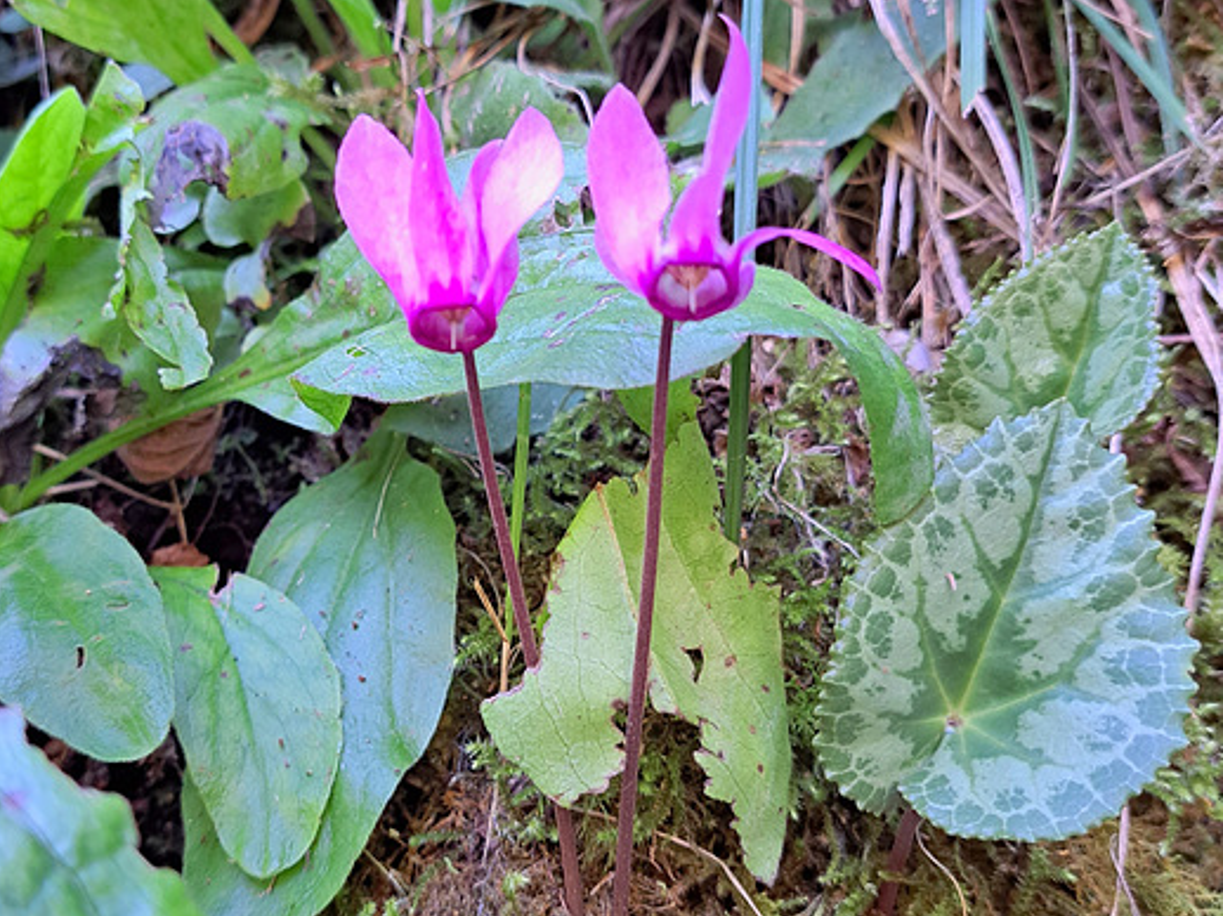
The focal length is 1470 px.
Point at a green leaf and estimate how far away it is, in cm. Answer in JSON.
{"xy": [577, 343], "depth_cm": 19.6}
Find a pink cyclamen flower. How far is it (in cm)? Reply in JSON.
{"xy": [692, 223], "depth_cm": 15.7}
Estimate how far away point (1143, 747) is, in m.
0.186
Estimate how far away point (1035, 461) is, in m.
0.196
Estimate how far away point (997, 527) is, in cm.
19.8
